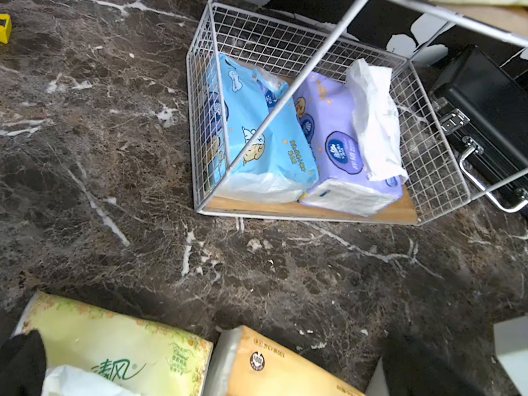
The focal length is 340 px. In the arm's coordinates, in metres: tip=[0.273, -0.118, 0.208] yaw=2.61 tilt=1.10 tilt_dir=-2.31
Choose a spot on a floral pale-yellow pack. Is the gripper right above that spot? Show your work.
Floral pale-yellow pack: at (153, 359)
Going straight down, the gripper lands at: (134, 376)
Error right in the image ~ 0.011 m
Error up in the image ~ 0.009 m
Image right, in the arm's axes = (cos(yaw), sin(yaw)) = (cos(2.61), sin(2.61)) = (-0.862, 0.507)
Image up, in the arm's axes = (-sin(yaw), cos(yaw)) = (-0.507, -0.862)
Move = error right * image right + error up * image up = 0.011 * (-0.862, 0.507) + 0.009 * (-0.507, -0.862) = (-0.014, -0.002) m
Target = tip + move = (0.273, -0.118) + (-0.014, -0.002) = (0.259, -0.120) m
Length of the move = sqrt((-0.014)**2 + (-0.002)**2) = 0.014 m
Lined up (within 0.02 m)? 0.014 < 0.02, so yes
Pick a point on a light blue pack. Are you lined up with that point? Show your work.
Light blue pack: at (274, 174)
Going straight down, the gripper lands at: (134, 376)
Error right in the image ~ 0.102 m
Error up in the image ~ 0.145 m
Image right, in the arm's axes = (cos(yaw), sin(yaw)) = (cos(2.61), sin(2.61)) = (-0.862, 0.507)
Image up, in the arm's axes = (-sin(yaw), cos(yaw)) = (-0.507, -0.862)
Move = error right * image right + error up * image up = 0.102 * (-0.862, 0.507) + 0.145 * (-0.507, -0.862) = (-0.161, -0.073) m
Target = tip + move = (0.273, -0.118) + (-0.161, -0.073) = (0.112, -0.191) m
Length of the move = sqrt((-0.161)**2 + (-0.073)**2) = 0.177 m
Lined up (within 0.02 m)? 0.177 >= 0.02, so no
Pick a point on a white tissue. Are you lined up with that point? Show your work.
White tissue: at (367, 80)
Going straight down, the gripper lands at: (134, 376)
Error right in the image ~ 0.200 m
Error up in the image ~ 0.250 m
Image right, in the arm's axes = (cos(yaw), sin(yaw)) = (cos(2.61), sin(2.61)) = (-0.862, 0.507)
Image up, in the arm's axes = (-sin(yaw), cos(yaw)) = (-0.507, -0.862)
Move = error right * image right + error up * image up = 0.200 * (-0.862, 0.507) + 0.250 * (-0.507, -0.862) = (-0.299, -0.114) m
Target = tip + move = (0.273, -0.118) + (-0.299, -0.114) = (-0.026, -0.232) m
Length of the move = sqrt((-0.299)**2 + (-0.114)**2) = 0.320 m
Lined up (within 0.02 m)? 0.320 >= 0.02, so no
